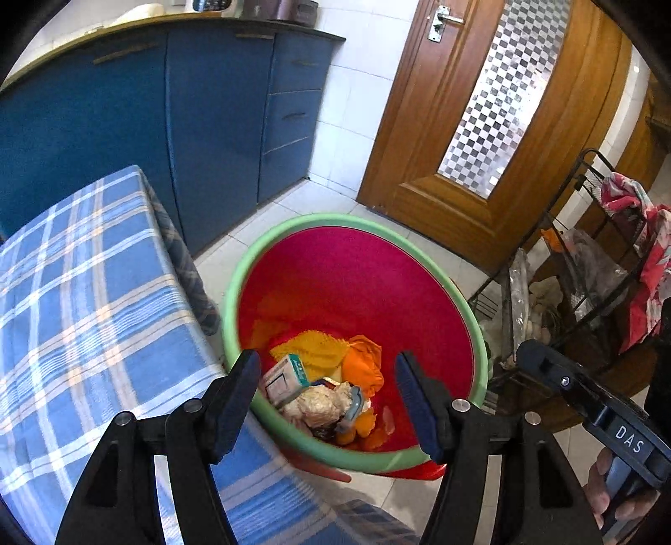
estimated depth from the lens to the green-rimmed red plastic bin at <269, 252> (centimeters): 23.2
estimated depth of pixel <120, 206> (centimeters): 20.9
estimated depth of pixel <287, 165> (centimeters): 105.6
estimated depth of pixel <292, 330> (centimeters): 40.5
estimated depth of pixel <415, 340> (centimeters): 33.0
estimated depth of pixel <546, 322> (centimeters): 58.3
